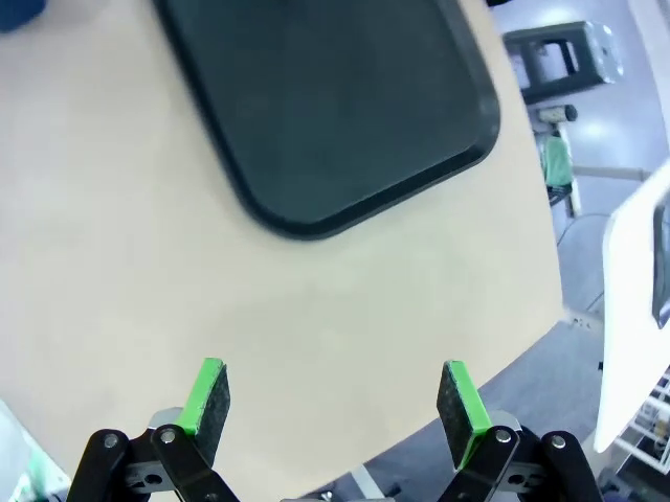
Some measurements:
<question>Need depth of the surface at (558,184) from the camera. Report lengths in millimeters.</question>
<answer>1423 millimeters</answer>
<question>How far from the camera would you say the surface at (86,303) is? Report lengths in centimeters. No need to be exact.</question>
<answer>25 centimeters</answer>
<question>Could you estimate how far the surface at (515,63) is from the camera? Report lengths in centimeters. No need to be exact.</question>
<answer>136 centimeters</answer>
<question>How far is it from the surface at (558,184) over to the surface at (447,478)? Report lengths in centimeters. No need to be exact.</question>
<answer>155 centimeters</answer>
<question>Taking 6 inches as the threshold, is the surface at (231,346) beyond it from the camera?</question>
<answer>Yes</answer>
